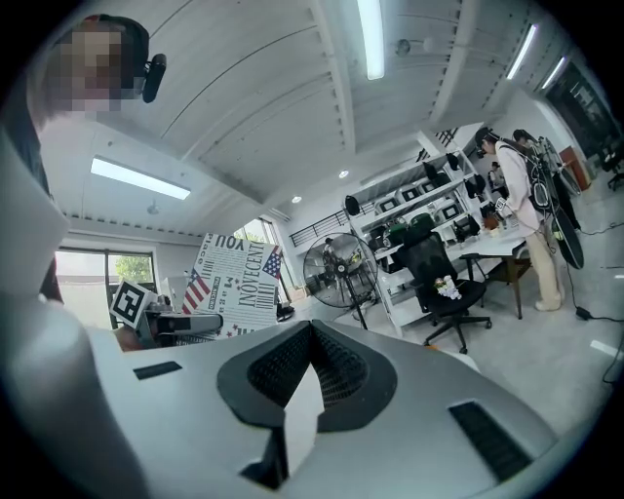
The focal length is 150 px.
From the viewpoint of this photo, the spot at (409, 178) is 187.6 cm away.
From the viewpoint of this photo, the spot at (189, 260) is 268.6 cm away.
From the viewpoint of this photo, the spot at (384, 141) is 214.5 cm away.
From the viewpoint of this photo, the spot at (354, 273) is 153.6 cm away.
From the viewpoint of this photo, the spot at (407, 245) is 143.1 cm away.
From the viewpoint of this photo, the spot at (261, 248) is 30.5 cm away.
